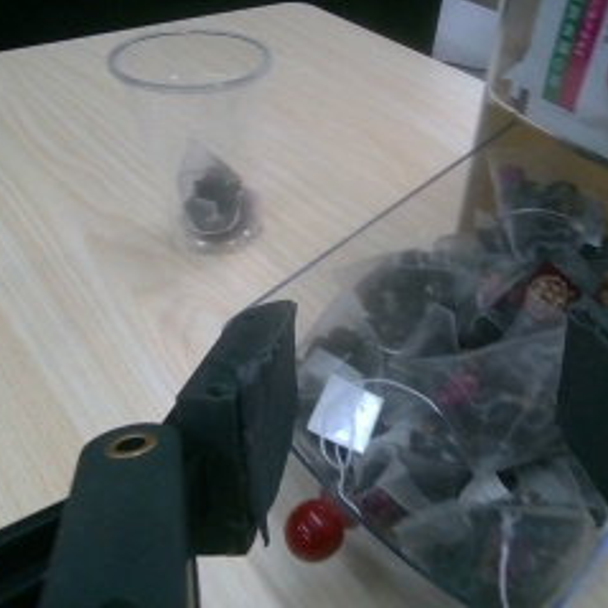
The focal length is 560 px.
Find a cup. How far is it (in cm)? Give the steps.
Position in the image: (194, 69)
Endpoints: (189, 31), (189, 248)
Apparent span = 248 − 31 = 217 px
Actual span ≈ 10.6 cm
Distance from the camera = focal length × actual span ÷ apparent span = 560 × 10.6 ÷ 217 = 27.4 cm
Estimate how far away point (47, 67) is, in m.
0.44
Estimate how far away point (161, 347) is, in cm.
24.5
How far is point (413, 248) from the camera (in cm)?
20.8
